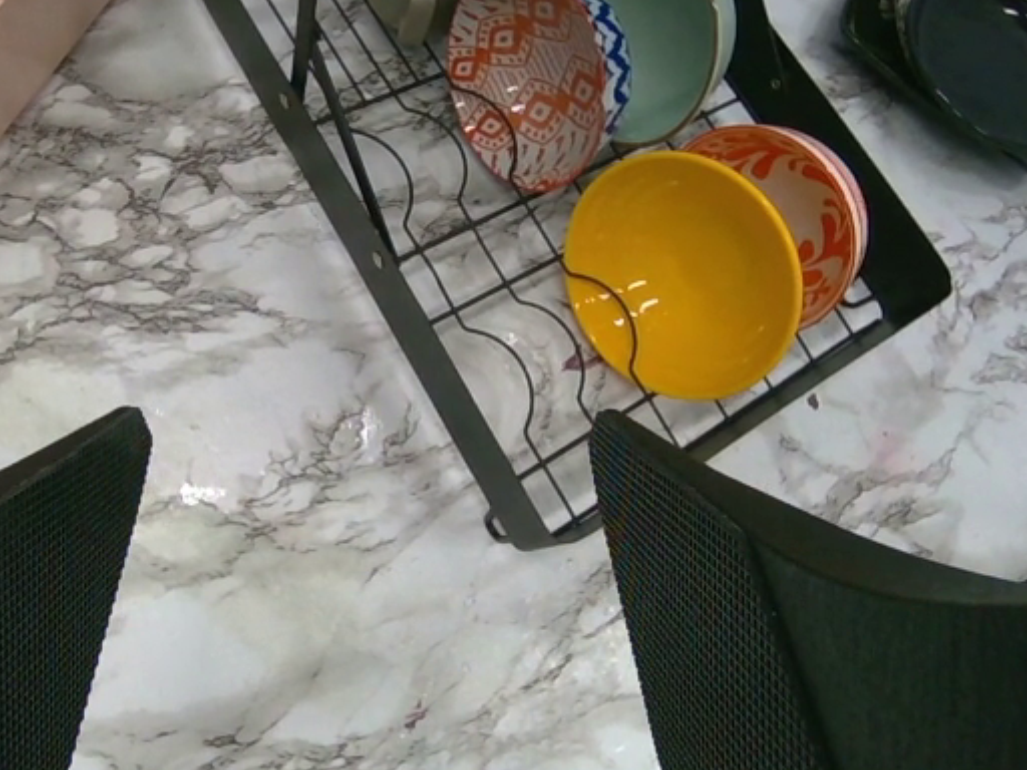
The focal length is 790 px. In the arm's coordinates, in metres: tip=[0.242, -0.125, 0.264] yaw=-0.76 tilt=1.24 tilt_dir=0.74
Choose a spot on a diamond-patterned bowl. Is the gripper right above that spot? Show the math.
Diamond-patterned bowl: pixel (528, 75)
Where the gripper would land: (295, 544)
Offset right in the picture ≈ 0.117 m
Offset up in the picture ≈ 0.252 m
Picture right, in the arm's axes = (cos(yaw), sin(yaw)) = (cos(-0.76), sin(-0.76)) = (0.725, -0.689)
Picture up, in the arm's axes = (-sin(yaw), cos(yaw)) = (0.689, 0.725)
Move = offset right * picture right + offset up * picture up = 0.117 * (0.725, -0.689) + 0.252 * (0.689, 0.725) = (0.258, 0.102) m
Goal = tip + move = (0.242, -0.125) + (0.258, 0.102) = (0.500, -0.023) m
Distance to move = sqrt(0.258^2 + 0.102^2) = 0.277 m
Lined up (within 0.02 m)? 0.277 >= 0.02, so no
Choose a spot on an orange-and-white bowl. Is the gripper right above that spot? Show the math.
Orange-and-white bowl: pixel (799, 199)
Where the gripper would land: (295, 544)
Offset right in the picture ≈ 0.228 m
Offset up in the picture ≈ 0.153 m
Picture right, in the arm's axes = (cos(yaw), sin(yaw)) = (cos(-0.76), sin(-0.76)) = (0.725, -0.689)
Picture up, in the arm's axes = (-sin(yaw), cos(yaw)) = (0.689, 0.725)
Move = offset right * picture right + offset up * picture up = 0.228 * (0.725, -0.689) + 0.153 * (0.689, 0.725) = (0.271, -0.046) m
Goal = tip + move = (0.242, -0.125) + (0.271, -0.046) = (0.513, -0.171) m
Distance to move = sqrt(0.271^2 + (-0.046)^2) = 0.275 m
Lined up (within 0.02 m)? 0.275 >= 0.02, so no
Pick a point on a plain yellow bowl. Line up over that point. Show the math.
Plain yellow bowl: pixel (685, 273)
Where the gripper would land: (295, 544)
Offset right in the picture ≈ 0.186 m
Offset up in the picture ≈ 0.128 m
Picture right, in the arm's axes = (cos(yaw), sin(yaw)) = (cos(-0.76), sin(-0.76)) = (0.725, -0.689)
Picture up, in the arm's axes = (-sin(yaw), cos(yaw)) = (0.689, 0.725)
Move = offset right * picture right + offset up * picture up = 0.186 * (0.725, -0.689) + 0.128 * (0.689, 0.725) = (0.223, -0.035) m
Goal = tip + move = (0.242, -0.125) + (0.223, -0.035) = (0.465, -0.160) m
Distance to move = sqrt(0.223^2 + (-0.035)^2) = 0.226 m
Already lined up (within 0.02 m)? 0.226 >= 0.02, so no
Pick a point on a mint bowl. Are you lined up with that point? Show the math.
Mint bowl: pixel (658, 15)
Where the gripper would land: (295, 544)
Offset right in the picture ≈ 0.174 m
Offset up in the picture ≈ 0.263 m
Picture right, in the arm's axes = (cos(yaw), sin(yaw)) = (cos(-0.76), sin(-0.76)) = (0.725, -0.689)
Picture up, in the arm's axes = (-sin(yaw), cos(yaw)) = (0.689, 0.725)
Move = offset right * picture right + offset up * picture up = 0.174 * (0.725, -0.689) + 0.263 * (0.689, 0.725) = (0.307, 0.071) m
Goal = tip + move = (0.242, -0.125) + (0.307, 0.071) = (0.549, -0.054) m
Distance to move = sqrt(0.307^2 + 0.071^2) = 0.315 m
Lined up (within 0.02 m)? 0.315 >= 0.02, so no
